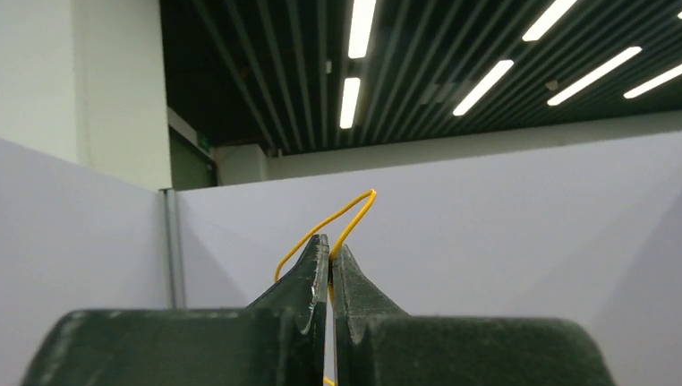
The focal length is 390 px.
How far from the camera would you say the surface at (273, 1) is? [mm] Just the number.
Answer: 2614
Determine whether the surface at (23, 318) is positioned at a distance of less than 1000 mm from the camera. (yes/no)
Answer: Yes.
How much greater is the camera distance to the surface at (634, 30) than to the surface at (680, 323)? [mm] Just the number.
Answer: 2293
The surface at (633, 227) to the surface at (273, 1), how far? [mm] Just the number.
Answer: 2499
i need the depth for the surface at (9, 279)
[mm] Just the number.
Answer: 414
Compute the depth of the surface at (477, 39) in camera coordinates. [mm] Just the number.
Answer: 3110
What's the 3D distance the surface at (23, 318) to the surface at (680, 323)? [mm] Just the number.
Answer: 1131
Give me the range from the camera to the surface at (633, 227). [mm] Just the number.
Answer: 815
